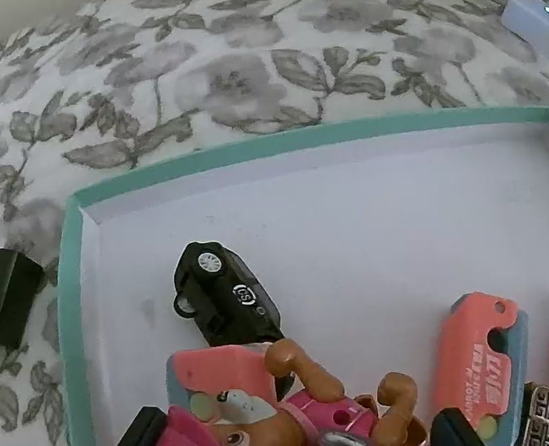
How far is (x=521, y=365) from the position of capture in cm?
14.8

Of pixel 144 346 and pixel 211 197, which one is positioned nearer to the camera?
pixel 144 346

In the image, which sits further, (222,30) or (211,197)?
(222,30)

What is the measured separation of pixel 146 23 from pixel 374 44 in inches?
7.72

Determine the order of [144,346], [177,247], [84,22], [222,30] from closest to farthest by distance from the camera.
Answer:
[144,346]
[177,247]
[222,30]
[84,22]

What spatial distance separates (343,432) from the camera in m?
0.098

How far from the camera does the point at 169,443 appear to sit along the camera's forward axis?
0.089m

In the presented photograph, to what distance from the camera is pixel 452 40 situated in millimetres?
291

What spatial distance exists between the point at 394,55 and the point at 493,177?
12.0 cm

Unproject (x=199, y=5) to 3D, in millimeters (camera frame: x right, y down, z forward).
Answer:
(-68, -199, 338)

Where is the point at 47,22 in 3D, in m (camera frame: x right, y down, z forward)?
(-0.246, -0.233, 0.375)

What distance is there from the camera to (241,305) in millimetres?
161

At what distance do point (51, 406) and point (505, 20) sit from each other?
44.1 cm

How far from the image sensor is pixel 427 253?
19.8 cm

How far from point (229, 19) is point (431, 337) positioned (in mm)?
287

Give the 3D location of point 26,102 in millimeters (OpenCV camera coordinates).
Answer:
(-209, -112, 302)

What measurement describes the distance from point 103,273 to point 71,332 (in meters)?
0.044

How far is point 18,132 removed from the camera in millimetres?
282

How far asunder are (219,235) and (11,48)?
0.365 metres

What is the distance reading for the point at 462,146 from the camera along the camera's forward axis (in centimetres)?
23.1

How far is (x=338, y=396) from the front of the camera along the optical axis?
109 mm

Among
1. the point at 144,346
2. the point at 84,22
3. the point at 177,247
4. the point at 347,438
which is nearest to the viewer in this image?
the point at 347,438

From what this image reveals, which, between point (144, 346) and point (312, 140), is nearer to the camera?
point (144, 346)
